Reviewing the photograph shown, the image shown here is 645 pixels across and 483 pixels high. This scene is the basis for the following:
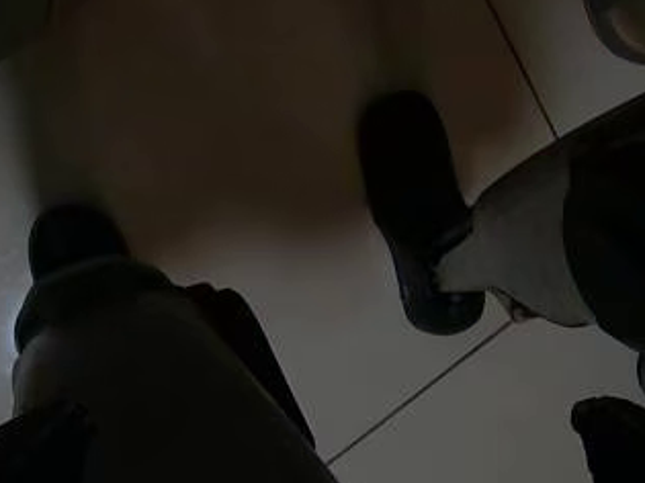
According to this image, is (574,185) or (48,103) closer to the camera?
(574,185)

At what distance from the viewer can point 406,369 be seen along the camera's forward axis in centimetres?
66.8

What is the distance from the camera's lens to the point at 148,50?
563 mm

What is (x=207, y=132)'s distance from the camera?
0.585 metres

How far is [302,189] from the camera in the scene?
61.7 centimetres

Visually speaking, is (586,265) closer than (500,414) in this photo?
Yes

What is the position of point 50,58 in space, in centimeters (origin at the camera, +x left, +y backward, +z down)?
(17.7, -54.2, -11.8)

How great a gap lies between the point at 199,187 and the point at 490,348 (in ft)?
0.909

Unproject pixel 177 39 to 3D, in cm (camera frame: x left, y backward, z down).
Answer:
(9.8, -56.9, -13.5)

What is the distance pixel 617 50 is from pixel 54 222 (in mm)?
444

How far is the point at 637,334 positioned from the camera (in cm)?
30.1

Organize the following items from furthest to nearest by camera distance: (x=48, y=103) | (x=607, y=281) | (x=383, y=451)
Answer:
(x=383, y=451) > (x=48, y=103) > (x=607, y=281)

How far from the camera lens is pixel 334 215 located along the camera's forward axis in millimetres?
629

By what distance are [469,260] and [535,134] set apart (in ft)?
0.688

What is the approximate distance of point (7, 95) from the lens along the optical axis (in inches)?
21.20

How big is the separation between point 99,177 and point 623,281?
376 mm

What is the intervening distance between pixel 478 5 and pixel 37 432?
0.592m

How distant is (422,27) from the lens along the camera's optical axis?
0.626m

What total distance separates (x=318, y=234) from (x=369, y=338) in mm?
95

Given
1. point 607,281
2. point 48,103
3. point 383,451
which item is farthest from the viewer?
point 383,451

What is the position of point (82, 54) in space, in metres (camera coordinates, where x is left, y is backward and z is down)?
(0.157, -0.549, -0.122)

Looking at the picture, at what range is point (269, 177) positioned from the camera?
1.989 ft

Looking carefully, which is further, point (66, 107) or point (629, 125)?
point (66, 107)
